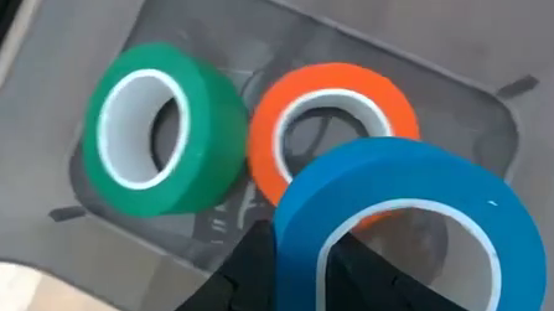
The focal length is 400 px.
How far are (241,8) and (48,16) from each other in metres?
0.09

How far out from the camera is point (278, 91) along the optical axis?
5.71 inches

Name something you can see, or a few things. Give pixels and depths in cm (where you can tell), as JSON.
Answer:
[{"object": "blue tape roll", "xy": [410, 257]}, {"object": "orange roll", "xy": [329, 131], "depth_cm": 16.8}, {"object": "green roll", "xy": [158, 128], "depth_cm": 17.3}]

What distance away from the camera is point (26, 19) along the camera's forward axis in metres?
0.18

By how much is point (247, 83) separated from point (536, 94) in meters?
0.12

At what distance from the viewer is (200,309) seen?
6.0 cm

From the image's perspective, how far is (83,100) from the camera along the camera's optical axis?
0.18 meters

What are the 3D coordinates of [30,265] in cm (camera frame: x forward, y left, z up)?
(17.1, 11.0, -4.9)

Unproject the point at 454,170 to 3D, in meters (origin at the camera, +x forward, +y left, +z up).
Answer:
(0.094, -0.040, -0.003)

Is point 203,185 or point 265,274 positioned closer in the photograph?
point 265,274

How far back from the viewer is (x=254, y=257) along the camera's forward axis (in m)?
0.08

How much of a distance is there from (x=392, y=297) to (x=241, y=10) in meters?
0.14

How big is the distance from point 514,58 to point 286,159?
10.2 centimetres

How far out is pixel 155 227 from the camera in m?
0.17

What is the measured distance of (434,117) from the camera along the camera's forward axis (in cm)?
16.9

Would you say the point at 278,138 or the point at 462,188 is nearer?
the point at 462,188

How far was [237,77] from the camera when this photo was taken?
0.17m

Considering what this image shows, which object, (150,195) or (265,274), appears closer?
(265,274)
